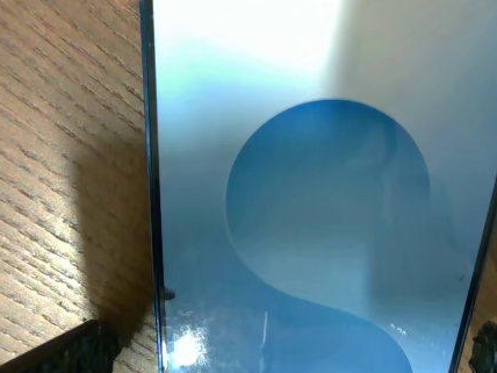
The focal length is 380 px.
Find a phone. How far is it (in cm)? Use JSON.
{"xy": [335, 105], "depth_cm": 8.0}
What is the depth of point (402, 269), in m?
0.093
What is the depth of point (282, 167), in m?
0.083
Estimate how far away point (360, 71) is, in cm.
7.8
